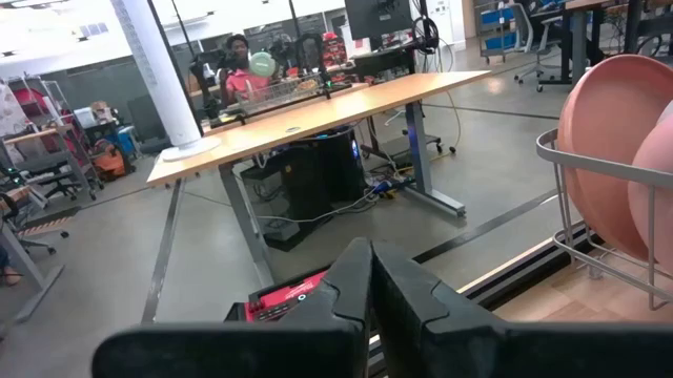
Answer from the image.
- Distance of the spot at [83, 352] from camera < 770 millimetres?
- No.
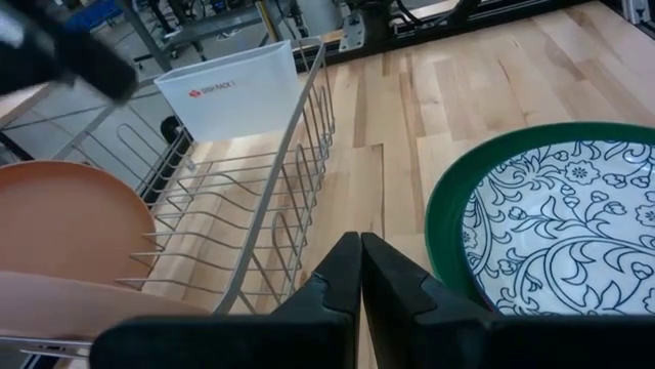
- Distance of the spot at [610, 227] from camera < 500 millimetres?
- Yes.
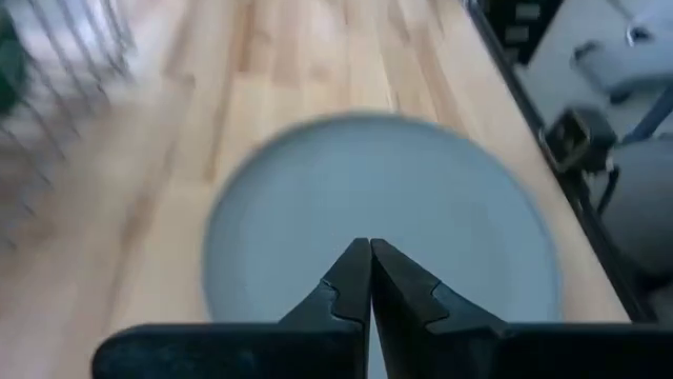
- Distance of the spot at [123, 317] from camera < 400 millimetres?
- Yes.
